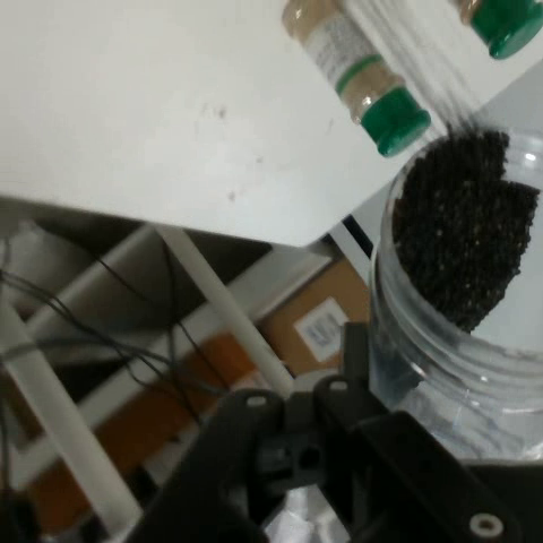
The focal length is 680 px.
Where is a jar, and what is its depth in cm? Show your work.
Pixel: (376, 95)
Endpoints: (332, 86), (377, 51)
Size in pixels = √((377 - 332)² + (86 - 51)²) = 57 px
True size ≈ 3.2 cm
Depth = focal length · true size / size in pixels = 680 · 3.2 / 57 = 38.2 cm
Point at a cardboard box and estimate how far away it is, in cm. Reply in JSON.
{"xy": [302, 330], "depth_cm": 135.6}
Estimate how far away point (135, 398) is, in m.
1.279
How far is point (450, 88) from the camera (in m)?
0.686
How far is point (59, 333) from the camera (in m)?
1.362
